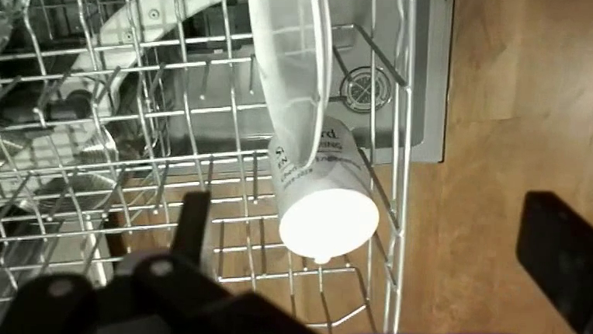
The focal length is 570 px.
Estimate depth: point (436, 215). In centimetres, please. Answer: 136.0 centimetres
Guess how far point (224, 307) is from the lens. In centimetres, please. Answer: 9.5 centimetres
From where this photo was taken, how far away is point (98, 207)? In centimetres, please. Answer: 58.7 centimetres
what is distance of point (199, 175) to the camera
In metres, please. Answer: 0.551 metres
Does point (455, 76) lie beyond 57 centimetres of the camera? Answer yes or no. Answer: yes
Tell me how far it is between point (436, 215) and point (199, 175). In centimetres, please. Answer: 92.0 centimetres
